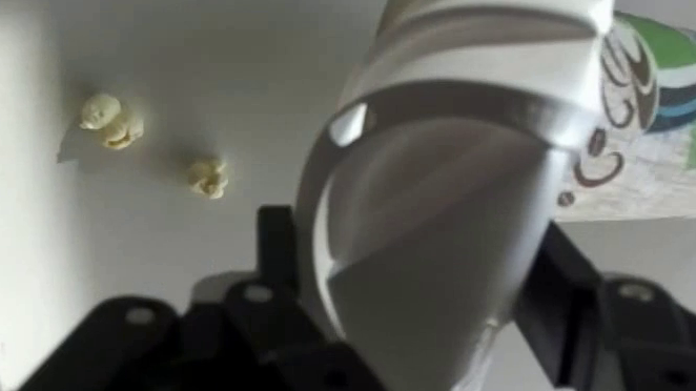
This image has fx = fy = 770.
The estimated depth of the white lid at 441,214 from the camera is 150 mm.
The estimated depth of the point at 396,306 from the camera is 158 mm.
The estimated depth of the point at 340,228 from the camera is 157 mm.
